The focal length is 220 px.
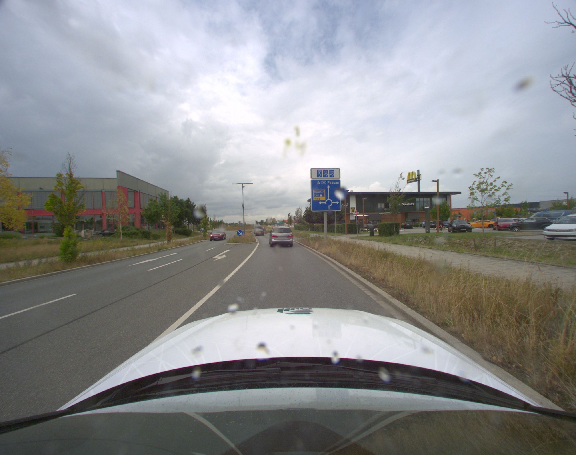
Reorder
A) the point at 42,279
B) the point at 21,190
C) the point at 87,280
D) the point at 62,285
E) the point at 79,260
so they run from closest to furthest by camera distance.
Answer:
the point at 62,285 < the point at 87,280 < the point at 42,279 < the point at 79,260 < the point at 21,190

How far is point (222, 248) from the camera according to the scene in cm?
1704

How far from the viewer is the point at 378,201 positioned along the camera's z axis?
5793 centimetres

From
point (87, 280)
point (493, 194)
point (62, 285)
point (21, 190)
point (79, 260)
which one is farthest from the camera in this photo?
point (21, 190)

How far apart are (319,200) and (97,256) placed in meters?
14.7

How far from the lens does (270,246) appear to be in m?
17.2

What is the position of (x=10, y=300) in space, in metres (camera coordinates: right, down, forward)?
(-6.78, 1.77, 5.20)

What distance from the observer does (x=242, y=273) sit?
7.23 metres

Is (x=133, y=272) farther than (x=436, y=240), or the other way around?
(x=436, y=240)

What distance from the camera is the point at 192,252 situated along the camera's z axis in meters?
15.0

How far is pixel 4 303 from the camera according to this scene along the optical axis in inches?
197

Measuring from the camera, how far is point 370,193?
2182 inches

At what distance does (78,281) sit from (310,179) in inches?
575

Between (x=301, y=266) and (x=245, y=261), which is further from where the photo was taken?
(x=245, y=261)

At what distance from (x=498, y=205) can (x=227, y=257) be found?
15.7 metres

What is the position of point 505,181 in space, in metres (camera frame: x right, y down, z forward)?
(12.43, -2.59, 12.54)

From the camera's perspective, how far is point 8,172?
44.1 feet

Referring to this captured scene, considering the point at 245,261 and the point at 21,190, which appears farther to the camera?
the point at 21,190

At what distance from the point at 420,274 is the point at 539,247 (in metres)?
13.5

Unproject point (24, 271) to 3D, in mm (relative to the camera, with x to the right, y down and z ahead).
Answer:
(-11267, 1877, 9063)

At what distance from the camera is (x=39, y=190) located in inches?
1603

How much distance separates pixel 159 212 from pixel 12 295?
32380 mm

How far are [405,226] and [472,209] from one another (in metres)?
37.0
